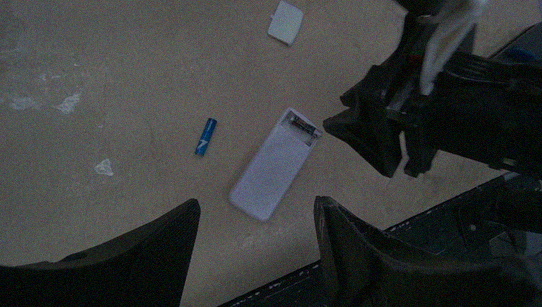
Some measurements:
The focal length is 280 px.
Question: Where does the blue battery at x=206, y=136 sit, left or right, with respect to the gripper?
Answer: left

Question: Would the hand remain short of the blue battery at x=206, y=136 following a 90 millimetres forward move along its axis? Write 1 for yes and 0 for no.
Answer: 1

